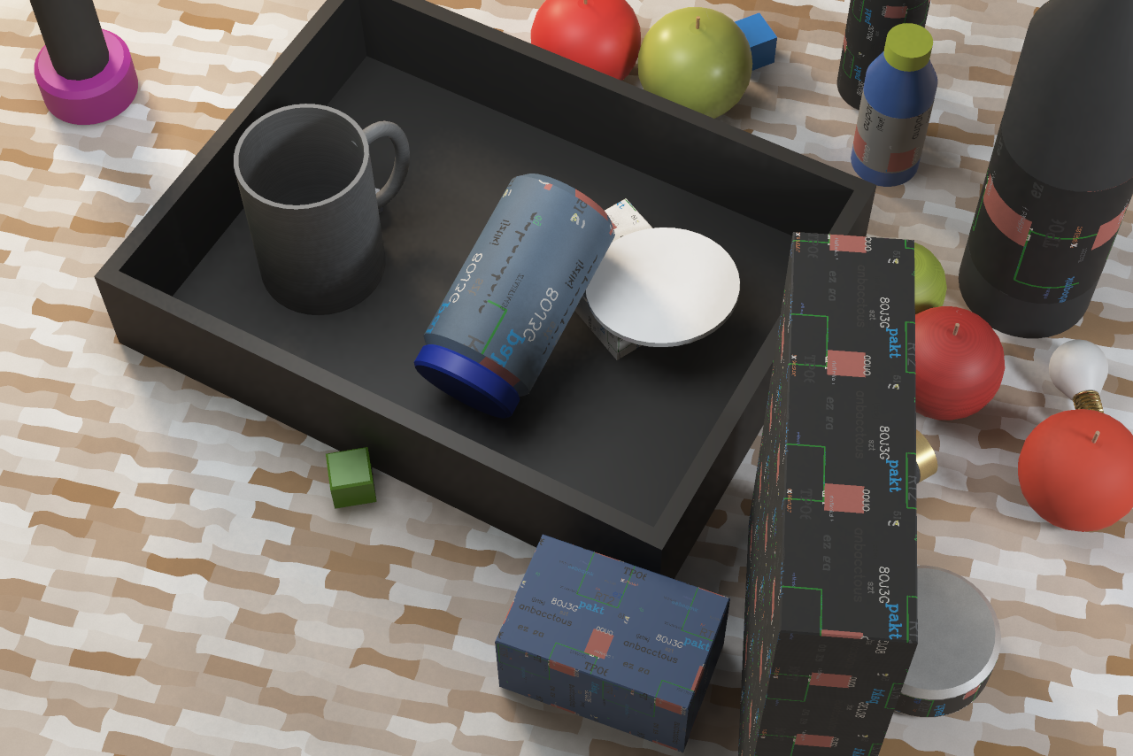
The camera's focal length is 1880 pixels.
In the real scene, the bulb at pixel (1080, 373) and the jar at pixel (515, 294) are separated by 35.9 centimetres, point to point.
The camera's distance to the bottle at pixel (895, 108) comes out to 123.4 centimetres.
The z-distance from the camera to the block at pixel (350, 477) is 115.1 centimetres.
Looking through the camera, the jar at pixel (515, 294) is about 114.9 centimetres away.
